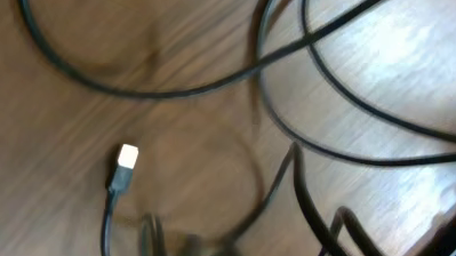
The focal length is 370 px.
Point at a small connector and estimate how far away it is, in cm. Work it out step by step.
Position in the image: (121, 175)
Opposite edges: (116, 193), (131, 145)
Apparent size = sqrt((131 - 116)**2 + (193 - 145)**2) = 50 px
Actual size ~ 3.6 cm
Distance from the camera = focal length * actual size / apparent size = 370 * 3.6 / 50 = 26.6 cm
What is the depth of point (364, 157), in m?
0.335
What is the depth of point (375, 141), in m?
0.334
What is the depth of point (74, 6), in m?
0.223
